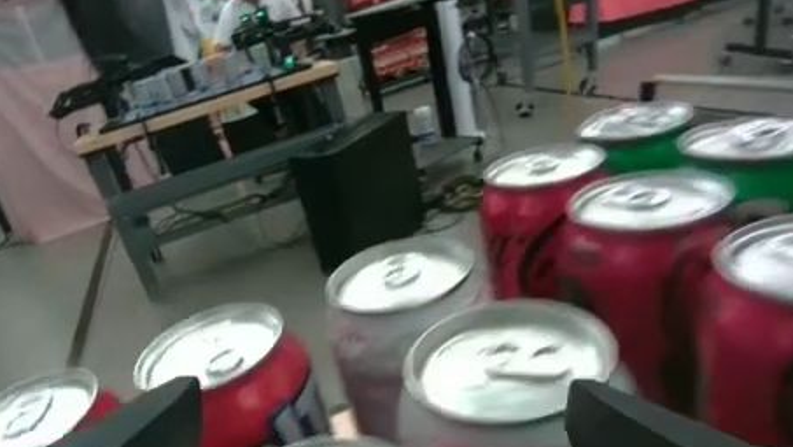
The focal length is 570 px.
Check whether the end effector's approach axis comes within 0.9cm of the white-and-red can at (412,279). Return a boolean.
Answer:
False
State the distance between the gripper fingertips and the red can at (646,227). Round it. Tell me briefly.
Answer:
About 14cm straight-line.
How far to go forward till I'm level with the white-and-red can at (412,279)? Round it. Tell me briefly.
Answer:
I'd say 10cm.
